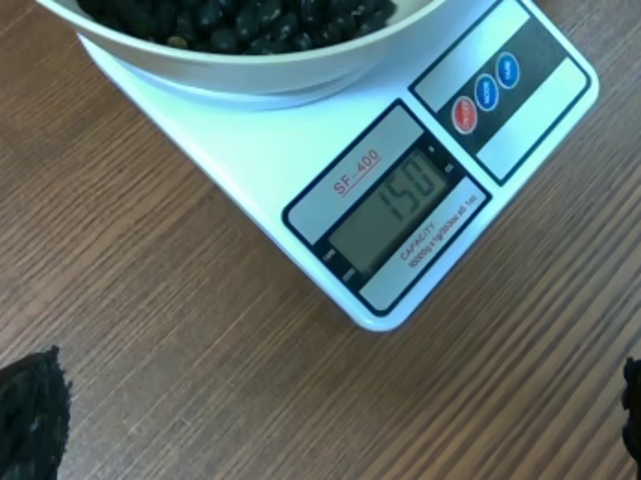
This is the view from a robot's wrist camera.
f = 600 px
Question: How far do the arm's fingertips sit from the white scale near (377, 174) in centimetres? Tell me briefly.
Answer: 14.5 centimetres from the fingertips.

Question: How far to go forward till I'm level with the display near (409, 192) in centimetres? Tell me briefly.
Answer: Around 14.0 centimetres to go.

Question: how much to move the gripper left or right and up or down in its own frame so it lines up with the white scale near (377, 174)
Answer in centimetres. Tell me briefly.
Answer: Shift 0.7 centimetres right and 3.0 centimetres down.

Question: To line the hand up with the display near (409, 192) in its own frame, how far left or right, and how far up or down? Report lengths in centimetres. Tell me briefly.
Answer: Go 2.0 centimetres right and 3.7 centimetres down.

